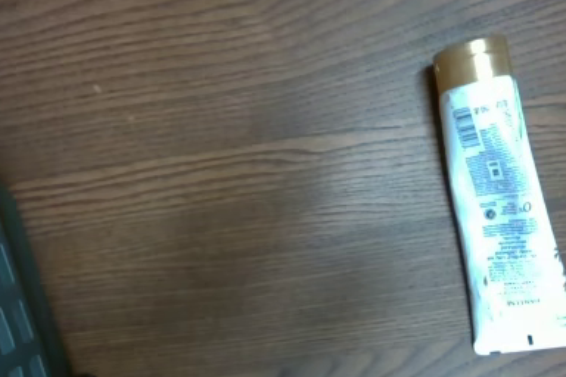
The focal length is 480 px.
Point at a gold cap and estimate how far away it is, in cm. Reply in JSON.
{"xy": [472, 61], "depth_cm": 29.3}
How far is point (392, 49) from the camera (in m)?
0.334
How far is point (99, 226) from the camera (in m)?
0.338
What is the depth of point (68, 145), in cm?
33.3
